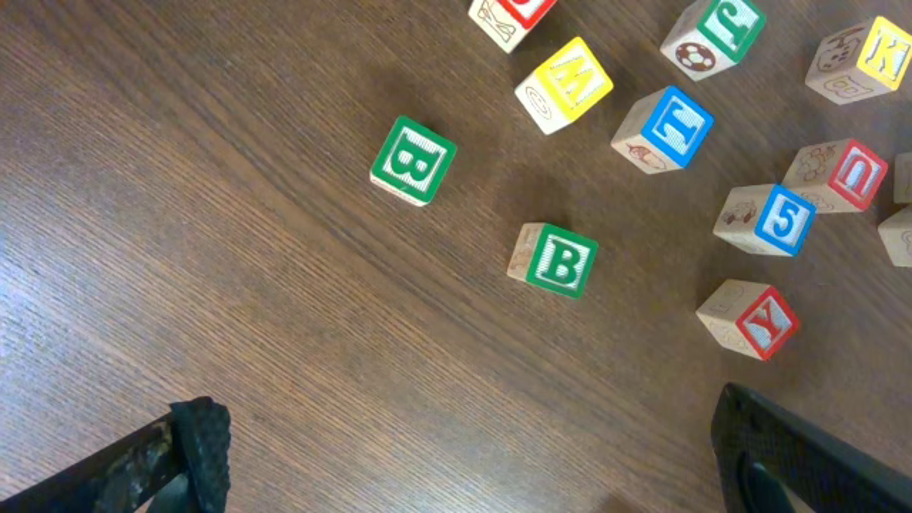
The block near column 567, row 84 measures four centimetres across.
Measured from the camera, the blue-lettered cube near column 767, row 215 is twenty-four centimetres away.
